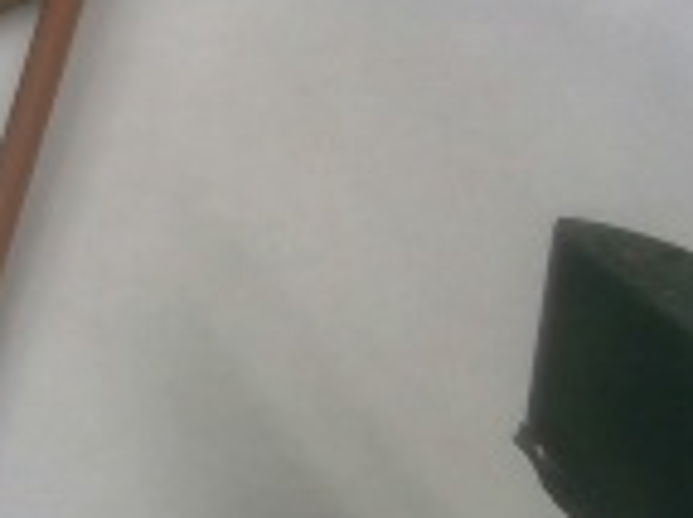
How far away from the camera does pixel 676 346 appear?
8.7 cm

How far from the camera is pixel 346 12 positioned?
20.0 cm

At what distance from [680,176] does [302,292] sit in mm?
65

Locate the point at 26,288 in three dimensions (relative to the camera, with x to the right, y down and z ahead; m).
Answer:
(-0.054, 0.005, 0.173)

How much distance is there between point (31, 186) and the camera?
18.1cm

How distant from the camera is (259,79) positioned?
19.3 centimetres

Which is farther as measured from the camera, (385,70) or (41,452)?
(385,70)

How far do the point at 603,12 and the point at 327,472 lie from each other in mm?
99

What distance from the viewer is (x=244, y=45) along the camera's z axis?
19.6 cm

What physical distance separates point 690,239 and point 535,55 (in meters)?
0.041

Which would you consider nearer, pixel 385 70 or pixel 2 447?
pixel 2 447

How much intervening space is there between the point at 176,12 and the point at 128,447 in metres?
0.085

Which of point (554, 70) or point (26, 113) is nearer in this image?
point (26, 113)

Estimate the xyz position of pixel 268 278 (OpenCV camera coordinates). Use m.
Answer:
(-0.013, 0.003, 0.177)

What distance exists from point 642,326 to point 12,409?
10.8 cm

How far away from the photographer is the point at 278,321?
0.570 ft

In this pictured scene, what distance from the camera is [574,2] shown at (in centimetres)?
20.3

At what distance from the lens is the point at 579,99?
7.66 inches

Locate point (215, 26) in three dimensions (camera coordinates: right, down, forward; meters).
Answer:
(-0.025, -0.044, 0.197)

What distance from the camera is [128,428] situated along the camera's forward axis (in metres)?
0.165
